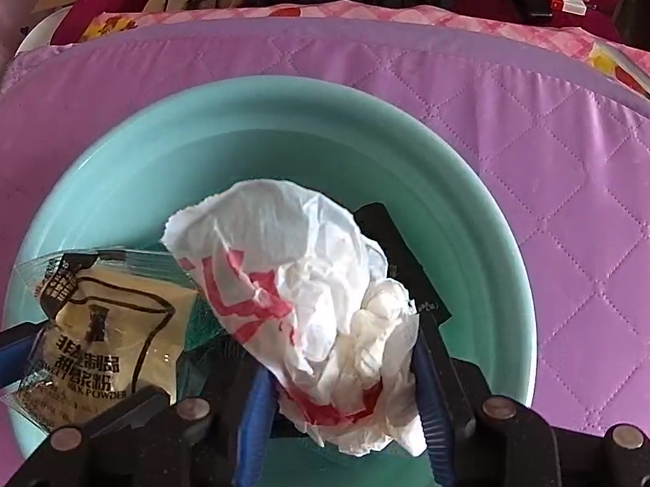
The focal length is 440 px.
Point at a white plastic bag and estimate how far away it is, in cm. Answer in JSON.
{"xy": [281, 260], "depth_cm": 9.0}
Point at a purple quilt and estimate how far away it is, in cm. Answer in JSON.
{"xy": [643, 257], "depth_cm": 25.1}
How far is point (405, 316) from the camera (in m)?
0.100
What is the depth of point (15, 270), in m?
0.194
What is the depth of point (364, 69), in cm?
33.6
